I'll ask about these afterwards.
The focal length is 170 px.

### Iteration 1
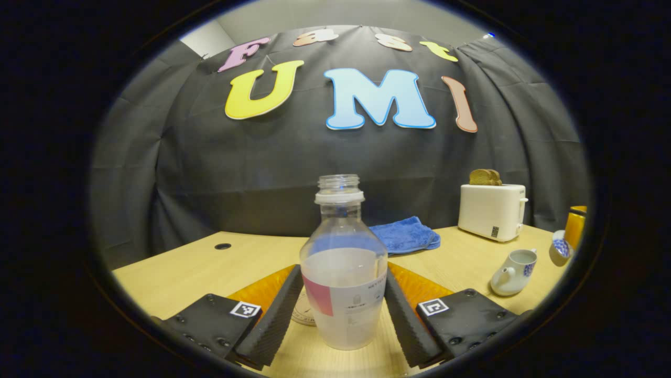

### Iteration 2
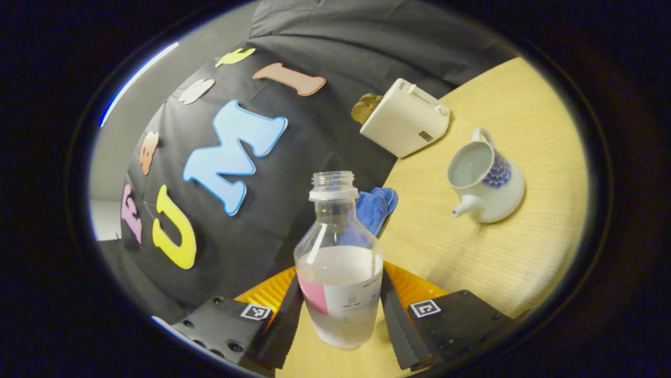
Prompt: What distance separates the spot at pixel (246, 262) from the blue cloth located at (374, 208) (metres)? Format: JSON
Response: {"estimate_m": 0.473}

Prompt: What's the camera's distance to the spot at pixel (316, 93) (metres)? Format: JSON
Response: {"estimate_m": 0.486}

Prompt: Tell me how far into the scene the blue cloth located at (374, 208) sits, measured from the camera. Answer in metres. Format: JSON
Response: {"estimate_m": 0.445}

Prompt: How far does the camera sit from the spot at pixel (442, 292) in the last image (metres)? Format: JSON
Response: {"estimate_m": 0.072}

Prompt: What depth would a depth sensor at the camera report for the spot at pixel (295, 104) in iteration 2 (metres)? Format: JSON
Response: {"estimate_m": 0.477}

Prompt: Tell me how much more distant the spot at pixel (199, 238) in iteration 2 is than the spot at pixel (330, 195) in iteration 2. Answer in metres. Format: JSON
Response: {"estimate_m": 0.346}

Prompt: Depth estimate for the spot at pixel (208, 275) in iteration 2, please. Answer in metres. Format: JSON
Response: {"estimate_m": 0.450}

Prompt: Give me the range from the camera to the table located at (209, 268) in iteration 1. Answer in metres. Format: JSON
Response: {"estimate_m": 0.297}

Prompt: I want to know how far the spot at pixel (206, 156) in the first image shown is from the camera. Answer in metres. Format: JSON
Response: {"estimate_m": 0.526}

